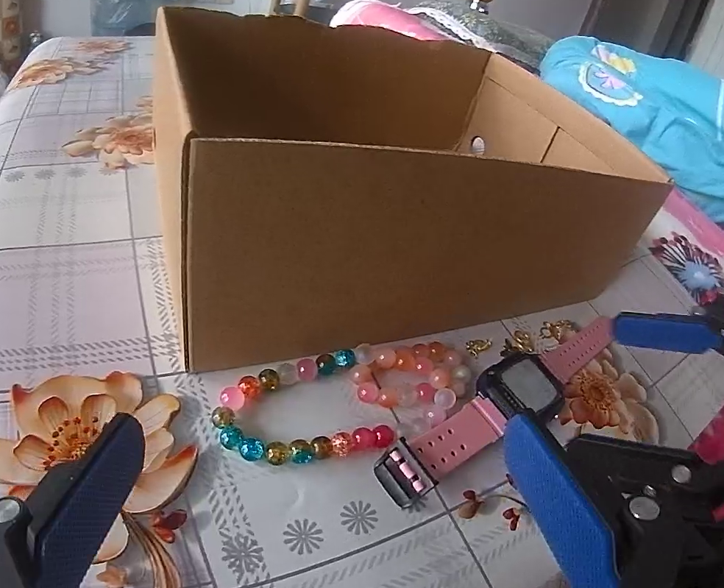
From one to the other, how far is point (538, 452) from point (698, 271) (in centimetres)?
42.8

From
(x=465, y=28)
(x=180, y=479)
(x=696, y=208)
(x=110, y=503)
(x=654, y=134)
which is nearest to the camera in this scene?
(x=110, y=503)

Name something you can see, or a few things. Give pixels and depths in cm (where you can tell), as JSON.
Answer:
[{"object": "table", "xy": [65, 281], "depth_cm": 19.8}, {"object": "watch", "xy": [513, 391], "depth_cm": 21.4}, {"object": "box", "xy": [396, 243], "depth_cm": 17.5}, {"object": "peach bead bracelet", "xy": [411, 377]}, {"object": "blue garment", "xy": [690, 134], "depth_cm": 58.5}, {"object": "multicoloured bead bracelet", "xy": [292, 413]}]

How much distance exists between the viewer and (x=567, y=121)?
1.042 ft

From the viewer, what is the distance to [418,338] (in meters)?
0.243

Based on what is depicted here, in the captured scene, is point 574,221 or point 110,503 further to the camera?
point 574,221

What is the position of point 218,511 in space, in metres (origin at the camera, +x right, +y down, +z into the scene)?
(-0.052, 0.081, 0.149)

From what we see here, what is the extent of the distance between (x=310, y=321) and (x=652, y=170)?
0.256 meters

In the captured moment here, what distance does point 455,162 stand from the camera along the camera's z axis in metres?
0.153

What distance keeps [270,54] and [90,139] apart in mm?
159

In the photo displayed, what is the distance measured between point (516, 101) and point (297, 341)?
0.301 m

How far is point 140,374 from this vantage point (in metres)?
0.179

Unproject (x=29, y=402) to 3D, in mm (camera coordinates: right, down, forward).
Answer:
(-137, 46, 147)

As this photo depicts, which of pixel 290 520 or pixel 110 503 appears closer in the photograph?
pixel 110 503

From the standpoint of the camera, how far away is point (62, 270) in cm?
20.2

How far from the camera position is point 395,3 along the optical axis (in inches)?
78.44

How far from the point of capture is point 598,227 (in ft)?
0.769

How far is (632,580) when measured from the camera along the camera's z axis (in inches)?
1.96
